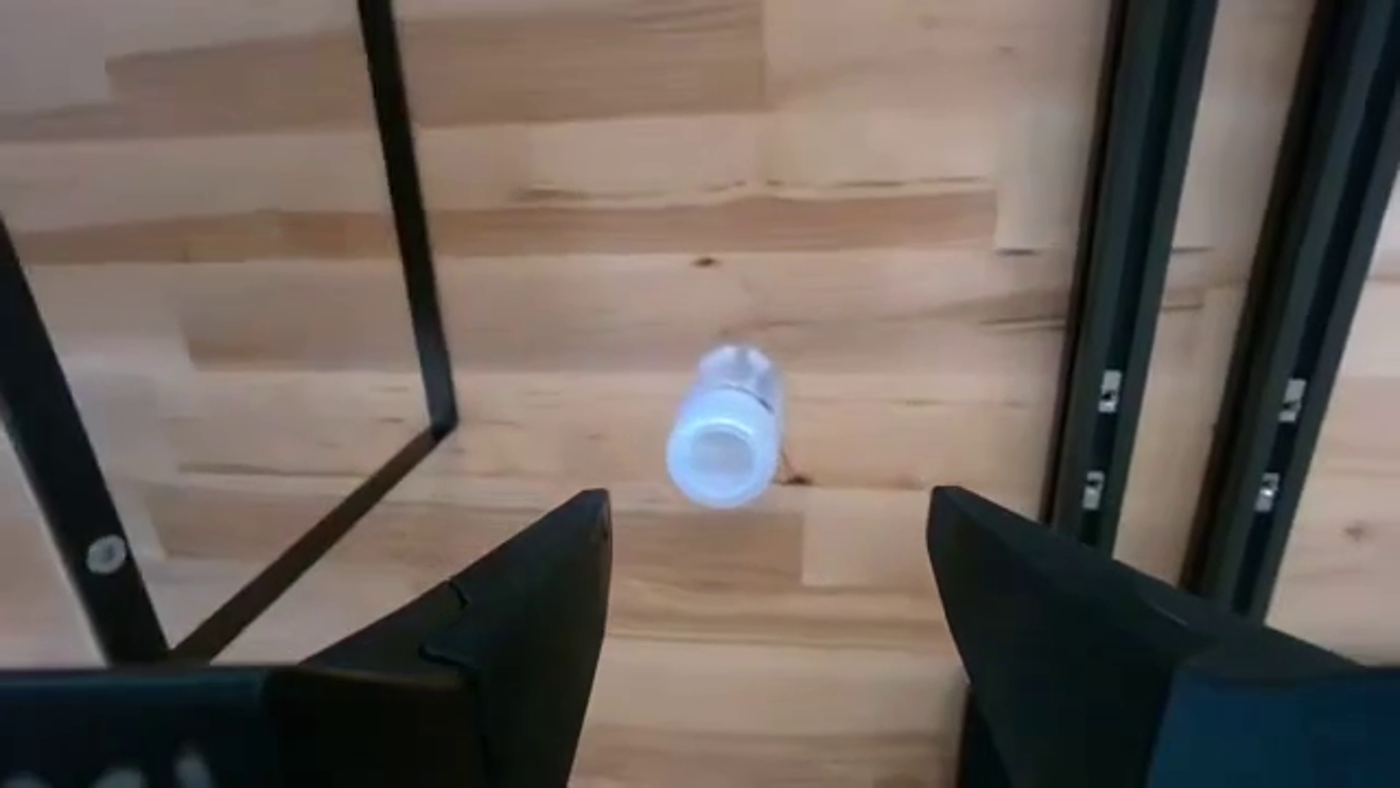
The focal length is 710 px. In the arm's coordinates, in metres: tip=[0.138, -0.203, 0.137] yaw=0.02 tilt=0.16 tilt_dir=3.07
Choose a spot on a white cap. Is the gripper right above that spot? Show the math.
White cap: pixel (722, 447)
Going straight down, the gripper lands at: (812, 304)
Error right in the picture ~ -0.022 m
Error up in the picture ~ -0.028 m
Picture right, in the arm's axes = (cos(yaw), sin(yaw)) = (cos(0.02), sin(0.02)) = (1.000, 0.020)
Picture up, in the arm's axes = (-sin(yaw), cos(yaw)) = (-0.020, 1.000)
Move = error right * picture right + error up * picture up = -0.022 * (1.000, 0.020) + (-0.028) * (-0.020, 1.000) = (-0.021, -0.028) m
Goal = tip + move = (0.138, -0.203) + (-0.021, -0.028) = (0.117, -0.231) m
Distance to move = sqrt((-0.021)**2 + (-0.028)**2) = 0.035 m
Lined up (within 0.02 m)? 0.035 >= 0.02, so no
